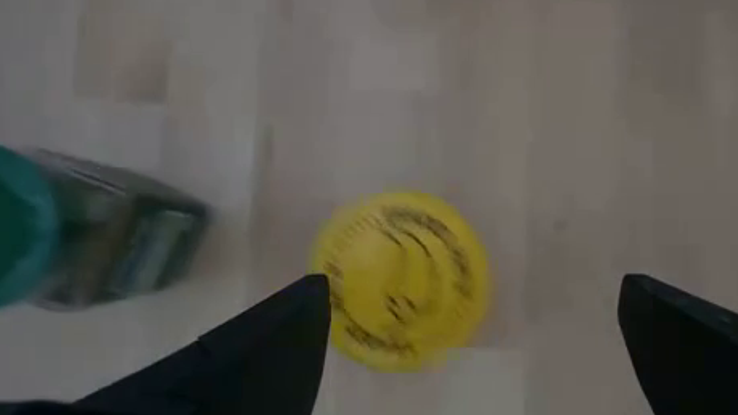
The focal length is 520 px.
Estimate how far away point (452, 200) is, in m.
0.245
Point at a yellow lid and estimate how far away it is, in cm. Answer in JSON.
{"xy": [397, 277], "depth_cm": 13.4}
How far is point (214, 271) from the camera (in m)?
0.239
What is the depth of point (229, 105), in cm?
24.5
